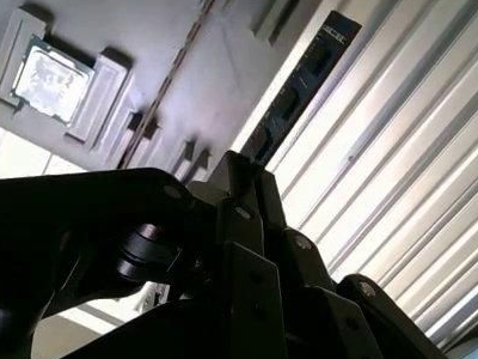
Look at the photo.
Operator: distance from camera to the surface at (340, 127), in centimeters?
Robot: 28.8 centimeters
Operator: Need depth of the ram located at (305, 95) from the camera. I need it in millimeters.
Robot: 148 millimeters
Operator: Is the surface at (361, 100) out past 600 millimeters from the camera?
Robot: No
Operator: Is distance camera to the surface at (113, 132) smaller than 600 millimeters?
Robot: Yes
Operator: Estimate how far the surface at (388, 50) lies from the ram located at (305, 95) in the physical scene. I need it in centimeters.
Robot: 14.4 centimeters
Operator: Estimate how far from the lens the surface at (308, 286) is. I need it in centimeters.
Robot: 10.4 centimeters
